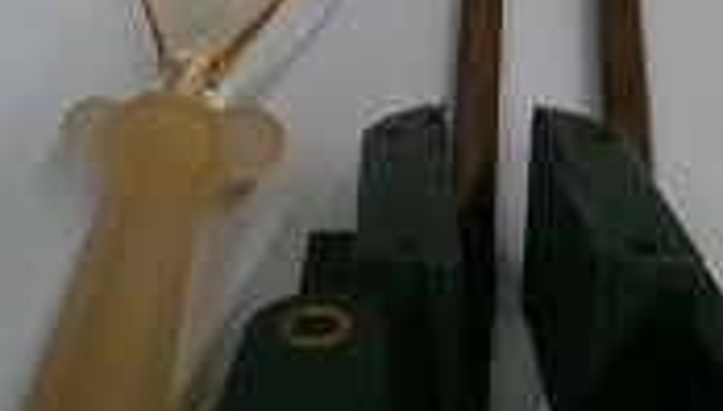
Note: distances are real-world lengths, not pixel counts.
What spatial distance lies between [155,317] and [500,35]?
0.197ft

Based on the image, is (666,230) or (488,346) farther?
(488,346)

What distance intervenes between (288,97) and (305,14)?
0.53 inches

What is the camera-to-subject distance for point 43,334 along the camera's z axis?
111 mm

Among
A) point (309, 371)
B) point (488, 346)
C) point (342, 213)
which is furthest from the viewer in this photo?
point (342, 213)

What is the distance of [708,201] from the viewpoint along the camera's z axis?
116 mm

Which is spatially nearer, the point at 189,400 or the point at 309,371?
the point at 309,371

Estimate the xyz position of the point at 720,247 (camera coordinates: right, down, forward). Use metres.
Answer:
(0.046, 0.005, 0.113)

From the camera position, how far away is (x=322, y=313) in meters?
0.071

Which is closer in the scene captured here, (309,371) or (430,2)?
(309,371)

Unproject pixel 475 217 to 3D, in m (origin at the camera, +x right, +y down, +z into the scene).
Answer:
(0.013, 0.001, 0.099)

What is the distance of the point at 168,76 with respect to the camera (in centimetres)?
11.5

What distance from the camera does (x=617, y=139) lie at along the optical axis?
8.7cm

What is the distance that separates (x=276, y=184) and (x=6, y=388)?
40 millimetres

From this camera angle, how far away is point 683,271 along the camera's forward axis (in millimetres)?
70

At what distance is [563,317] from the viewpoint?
8.1 centimetres

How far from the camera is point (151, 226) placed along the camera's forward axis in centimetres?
10.5

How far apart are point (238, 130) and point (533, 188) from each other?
0.124ft

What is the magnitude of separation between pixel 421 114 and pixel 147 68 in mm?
47

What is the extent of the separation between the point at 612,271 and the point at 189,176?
55 mm

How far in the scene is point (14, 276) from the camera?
11.4 centimetres

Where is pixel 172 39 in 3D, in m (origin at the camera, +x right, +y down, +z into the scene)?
(-0.025, -0.022, 0.121)

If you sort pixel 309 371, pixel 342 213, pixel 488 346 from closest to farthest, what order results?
pixel 309 371 → pixel 488 346 → pixel 342 213
